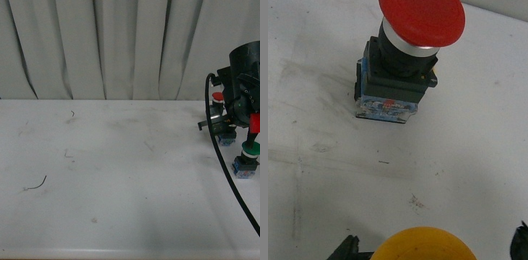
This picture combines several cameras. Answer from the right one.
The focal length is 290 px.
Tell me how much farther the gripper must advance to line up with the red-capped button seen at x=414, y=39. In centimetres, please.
5.0 cm
